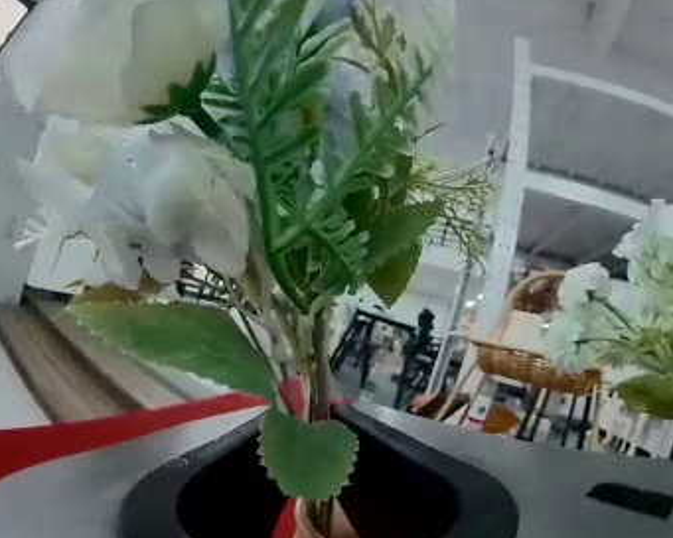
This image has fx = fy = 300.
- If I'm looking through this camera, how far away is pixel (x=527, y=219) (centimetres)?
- about 92.1 centimetres
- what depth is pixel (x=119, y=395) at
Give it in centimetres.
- about 120.8 centimetres
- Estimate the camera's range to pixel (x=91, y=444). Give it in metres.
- about 0.212 metres
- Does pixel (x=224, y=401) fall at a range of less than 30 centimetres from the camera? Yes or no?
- no
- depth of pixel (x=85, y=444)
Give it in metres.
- about 0.207 metres
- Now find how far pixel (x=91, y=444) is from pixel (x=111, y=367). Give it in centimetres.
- about 166.1 centimetres
